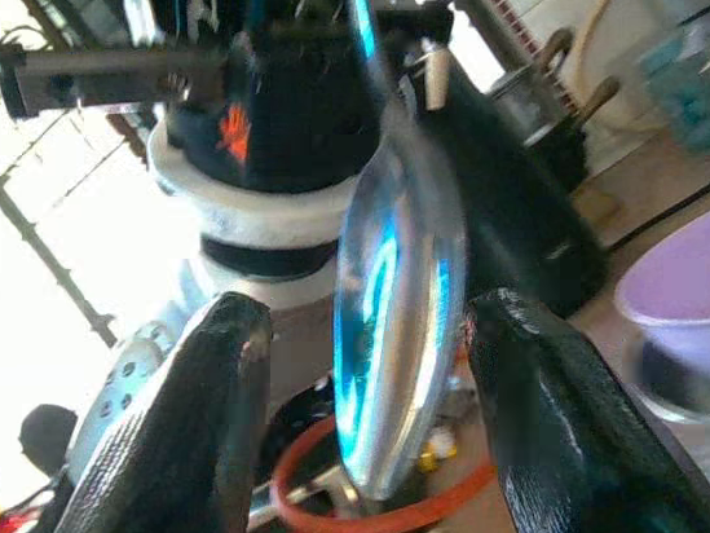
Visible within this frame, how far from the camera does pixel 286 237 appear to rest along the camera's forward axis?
124mm

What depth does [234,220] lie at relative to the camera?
120mm

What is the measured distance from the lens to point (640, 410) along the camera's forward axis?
67mm

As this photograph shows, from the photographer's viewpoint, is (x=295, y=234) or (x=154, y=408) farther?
(x=295, y=234)

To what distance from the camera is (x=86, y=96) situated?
112 mm

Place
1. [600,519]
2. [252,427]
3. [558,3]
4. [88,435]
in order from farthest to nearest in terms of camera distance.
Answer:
1. [558,3]
2. [88,435]
3. [252,427]
4. [600,519]

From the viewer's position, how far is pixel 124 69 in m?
0.110

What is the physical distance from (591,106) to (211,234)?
0.589 m

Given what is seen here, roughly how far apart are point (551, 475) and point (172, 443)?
0.158ft

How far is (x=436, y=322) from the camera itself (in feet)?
0.283

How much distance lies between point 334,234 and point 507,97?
1.740 ft

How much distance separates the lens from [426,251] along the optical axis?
0.090 meters

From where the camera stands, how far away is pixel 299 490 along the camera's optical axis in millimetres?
532

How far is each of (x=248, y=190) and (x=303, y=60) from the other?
0.033 meters

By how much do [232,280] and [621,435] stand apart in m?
0.107

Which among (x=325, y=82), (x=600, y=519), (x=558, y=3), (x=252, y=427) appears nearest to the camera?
(x=600, y=519)

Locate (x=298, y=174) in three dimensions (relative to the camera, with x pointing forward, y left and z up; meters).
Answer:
(0.119, 0.013, 0.021)

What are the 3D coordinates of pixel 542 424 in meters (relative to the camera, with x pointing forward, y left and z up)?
(0.070, -0.025, -0.021)

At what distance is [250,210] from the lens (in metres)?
0.119

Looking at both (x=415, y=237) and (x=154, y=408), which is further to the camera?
(x=415, y=237)

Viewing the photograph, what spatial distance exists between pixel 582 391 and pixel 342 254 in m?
0.060

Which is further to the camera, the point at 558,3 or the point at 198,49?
the point at 558,3

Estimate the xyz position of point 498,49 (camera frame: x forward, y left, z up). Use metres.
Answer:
(0.783, -0.212, 0.321)
